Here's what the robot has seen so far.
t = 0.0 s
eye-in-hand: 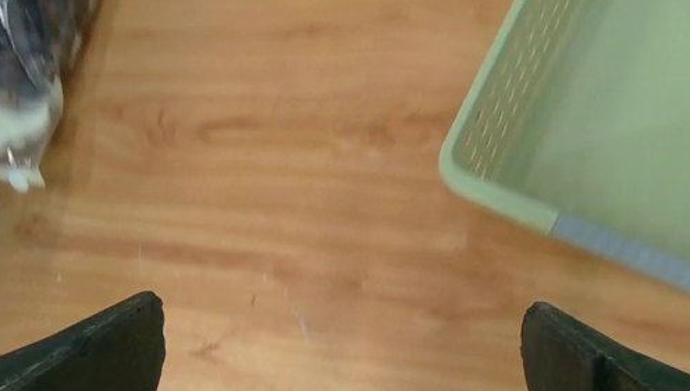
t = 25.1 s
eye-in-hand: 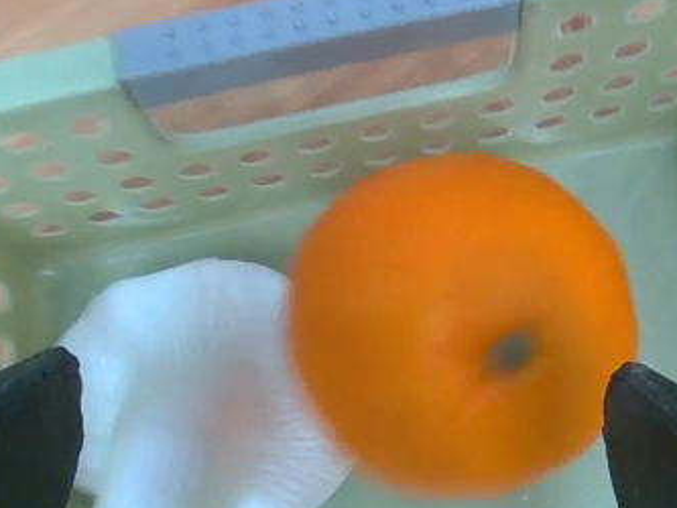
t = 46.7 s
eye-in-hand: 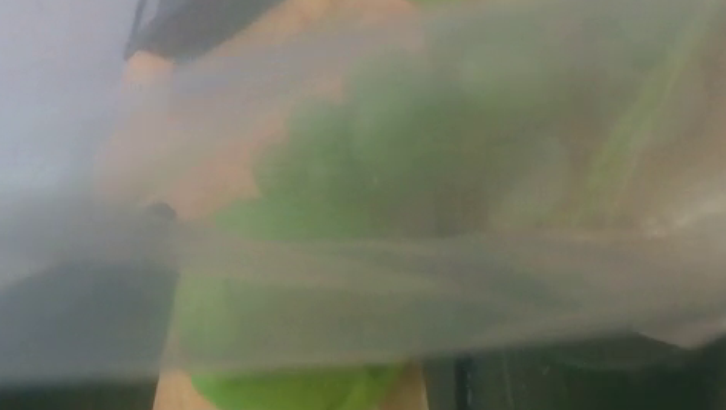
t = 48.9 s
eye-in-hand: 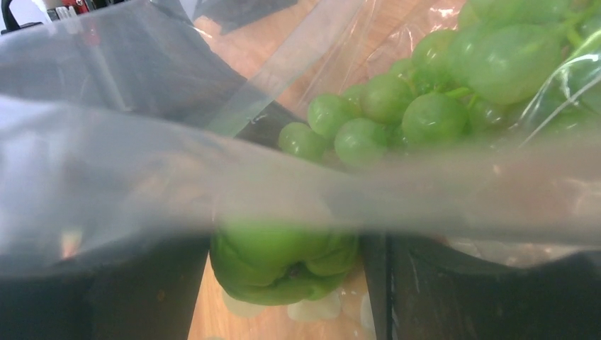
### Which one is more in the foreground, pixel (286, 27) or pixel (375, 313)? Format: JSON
{"estimate": "pixel (375, 313)"}

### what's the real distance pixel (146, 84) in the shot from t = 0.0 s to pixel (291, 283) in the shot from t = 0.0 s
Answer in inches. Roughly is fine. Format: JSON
{"estimate_in": 8}

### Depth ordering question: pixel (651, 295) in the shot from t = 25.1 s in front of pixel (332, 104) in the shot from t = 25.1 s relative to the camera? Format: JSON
{"estimate": false}

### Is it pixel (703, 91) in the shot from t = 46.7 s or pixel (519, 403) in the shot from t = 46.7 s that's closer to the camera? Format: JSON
{"estimate": "pixel (519, 403) in the shot from t = 46.7 s"}

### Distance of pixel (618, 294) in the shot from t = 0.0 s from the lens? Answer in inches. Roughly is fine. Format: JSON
{"estimate_in": 13}

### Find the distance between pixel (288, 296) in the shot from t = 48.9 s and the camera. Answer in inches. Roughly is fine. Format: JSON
{"estimate_in": 5}

